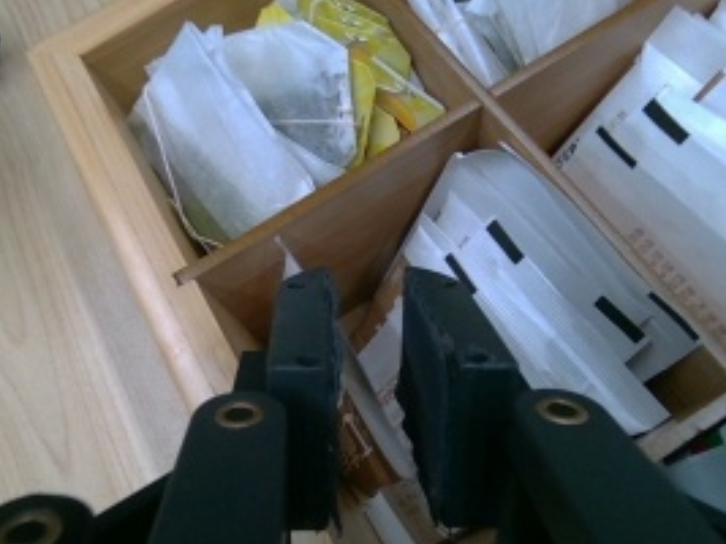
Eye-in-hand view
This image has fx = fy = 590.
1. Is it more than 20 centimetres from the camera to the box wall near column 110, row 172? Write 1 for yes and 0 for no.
0
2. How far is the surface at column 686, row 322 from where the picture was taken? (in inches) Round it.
Roughly 4 inches.
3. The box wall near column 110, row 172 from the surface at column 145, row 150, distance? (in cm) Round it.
Roughly 2 centimetres in a straight line.
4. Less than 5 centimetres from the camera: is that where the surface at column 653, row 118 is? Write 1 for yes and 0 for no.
0
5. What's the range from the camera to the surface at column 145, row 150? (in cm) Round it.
Estimated at 14 centimetres.
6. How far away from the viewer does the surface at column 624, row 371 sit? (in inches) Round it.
4 inches, roughly.
